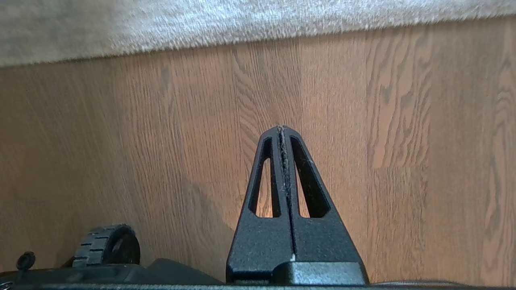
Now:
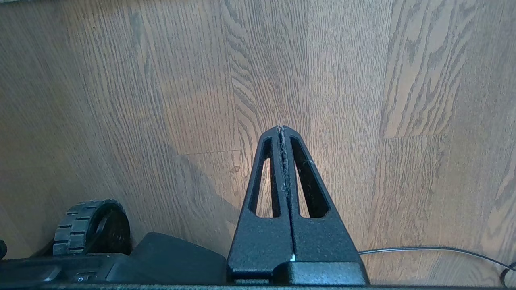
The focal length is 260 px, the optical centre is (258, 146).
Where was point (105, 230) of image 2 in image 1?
[120, 251]
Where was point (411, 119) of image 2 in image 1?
[393, 151]
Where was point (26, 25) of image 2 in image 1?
[82, 76]
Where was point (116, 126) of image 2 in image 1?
[139, 157]
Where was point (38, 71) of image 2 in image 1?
[84, 111]
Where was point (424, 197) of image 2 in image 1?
[416, 226]
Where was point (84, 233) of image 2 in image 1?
[102, 251]
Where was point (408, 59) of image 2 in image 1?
[384, 101]
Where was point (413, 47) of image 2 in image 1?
[386, 92]
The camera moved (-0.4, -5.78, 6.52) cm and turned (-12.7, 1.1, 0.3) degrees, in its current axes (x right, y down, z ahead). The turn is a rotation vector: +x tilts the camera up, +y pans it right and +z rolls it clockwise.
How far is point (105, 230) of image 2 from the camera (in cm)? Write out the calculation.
Match in image 1: (120, 251)
Lens distortion: small
Corrected for the turn = (120, 251) rotated by (12.7, -1.1, -0.3) degrees = (123, 190)
Shift in y = 190 - 230 = -40 px
Pixels from centre = 190 - 146 = 44 px
Depth = (focal length * move down - pixels from centre * move ahead) / shift = (260 * (-5.78) - 44 * 6.52) / (-40) = (-1502.8 - 286.88) / (-40) = -1789.68 / (-40) = 44.7 cm
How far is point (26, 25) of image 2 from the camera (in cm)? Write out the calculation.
Match in image 1: (82, 76)
Lens distortion: small
Corrected for the turn = (82, 76) rotated by (12.7, -1.1, -0.3) degrees = (57, 9)
Shift in x = 57 - 26 = 31 px
Pixels from centre = 57 - 258 = -201 px
Depth = (focal length * move right - pixels from centre * move ahead) / shift = (260 * (-0.4) - (-201) * 6.52) / 31 = (-104 - (-1310.52)) / 31 = 1206.52 / 31 = 38.9 cm
